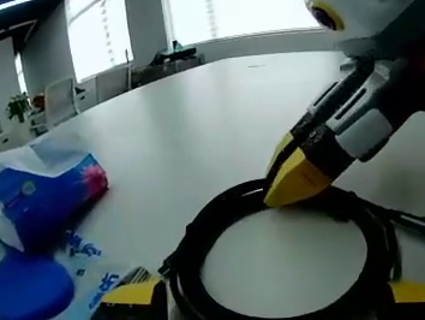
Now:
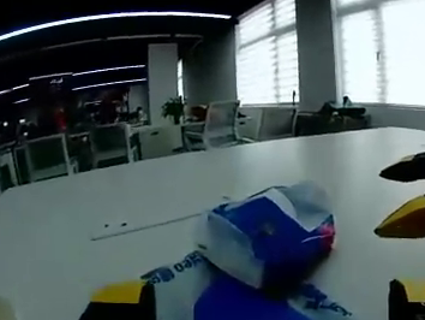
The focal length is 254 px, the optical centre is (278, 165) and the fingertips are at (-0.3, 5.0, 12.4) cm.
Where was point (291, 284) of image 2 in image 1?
[54, 237]
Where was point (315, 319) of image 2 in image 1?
[70, 267]
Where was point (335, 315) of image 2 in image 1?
[86, 258]
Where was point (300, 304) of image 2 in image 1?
[65, 255]
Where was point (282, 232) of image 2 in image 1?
[40, 188]
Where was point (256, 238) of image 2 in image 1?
[11, 202]
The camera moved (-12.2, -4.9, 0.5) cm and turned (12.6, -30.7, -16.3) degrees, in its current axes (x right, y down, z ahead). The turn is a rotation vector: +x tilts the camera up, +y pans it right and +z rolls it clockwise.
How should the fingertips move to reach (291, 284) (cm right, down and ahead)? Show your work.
Same point in image 1: (54, 237)
Lens distortion: too large to triangulate
Estimated depth ≈ 22.3 cm
Right of the camera ≈ 1.2 cm
Down from the camera ≈ 11.3 cm
Offset = (right, down, depth) − fingertips = (1.2, 11.3, 22.3) − (-0.3, 5.0, 12.4) = (1.5, 6.3, 9.9) cm
Would closing now pinch that exact spot? no
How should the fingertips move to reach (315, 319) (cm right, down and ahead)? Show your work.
Same point in image 1: (70, 267)
Lens distortion: too large to triangulate
Estimated depth ≈ 17.8 cm
Right of the camera ≈ 3.0 cm
Down from the camera ≈ 12.5 cm
Offset = (right, down, depth) − fingertips = (3.0, 12.5, 17.8) − (-0.3, 5.0, 12.4) = (3.3, 7.5, 5.4) cm
Would closing now pinch that exact spot? no
